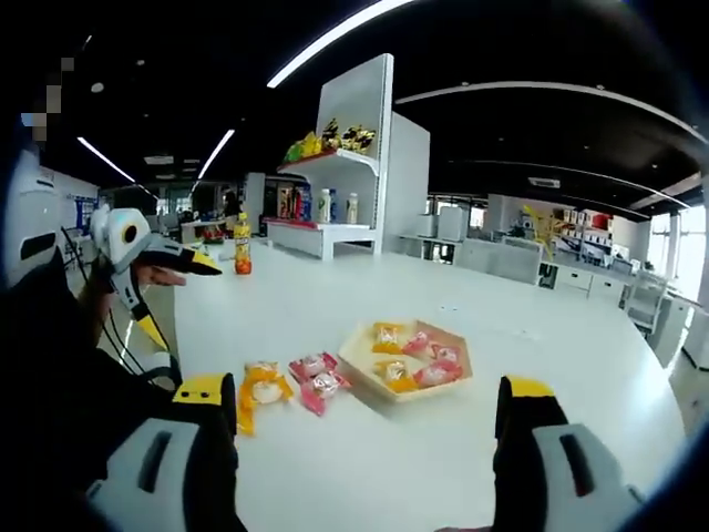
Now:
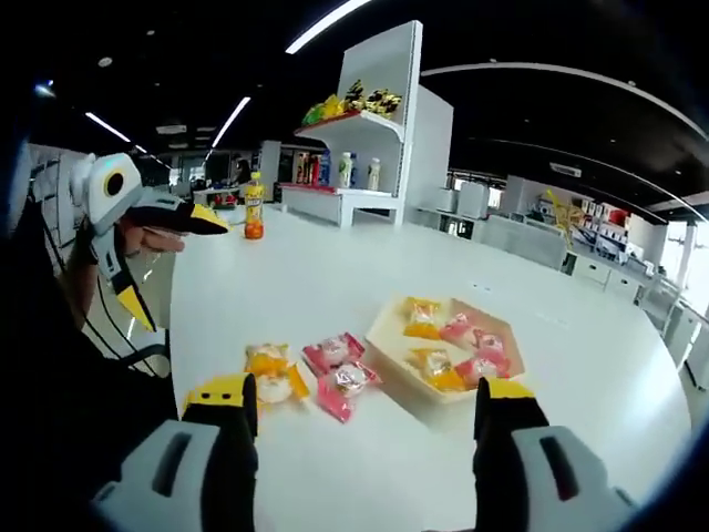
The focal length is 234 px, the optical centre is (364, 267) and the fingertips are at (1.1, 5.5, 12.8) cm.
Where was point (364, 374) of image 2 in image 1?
[335, 380]
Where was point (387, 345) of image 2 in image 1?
[356, 359]
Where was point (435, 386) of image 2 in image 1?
[392, 389]
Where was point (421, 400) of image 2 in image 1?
[381, 399]
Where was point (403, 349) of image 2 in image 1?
[370, 362]
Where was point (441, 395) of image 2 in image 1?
[396, 395]
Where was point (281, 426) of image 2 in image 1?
[272, 420]
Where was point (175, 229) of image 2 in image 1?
[179, 270]
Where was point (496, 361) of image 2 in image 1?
[449, 369]
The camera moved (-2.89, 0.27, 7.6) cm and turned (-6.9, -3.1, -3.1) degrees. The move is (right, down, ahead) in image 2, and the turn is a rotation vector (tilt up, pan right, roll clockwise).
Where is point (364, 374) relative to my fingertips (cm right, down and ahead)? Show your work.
Same point in image 1: (335, 380)
Lens distortion: too large to triangulate
Estimated depth ≈ 21.6 cm
Right of the camera ≈ 0.0 cm
Down from the camera ≈ 10.7 cm
From the fingertips = (right, down, depth) - fingertips = (0.0, 10.7, 21.6) - (1.1, 5.5, 12.8) = (-1.1, 5.2, 8.8) cm
Would closing now pinch that exact spot? no
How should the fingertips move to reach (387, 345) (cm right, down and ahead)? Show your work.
Same point in image 1: (356, 359)
Lens distortion: too large to triangulate
Estimated depth ≈ 28.2 cm
Right of the camera ≈ 2.8 cm
Down from the camera ≈ 9.8 cm
From the fingertips = (right, down, depth) - fingertips = (2.8, 9.8, 28.2) - (1.1, 5.5, 12.8) = (1.7, 4.3, 15.4) cm
Would closing now pinch that exact spot? no
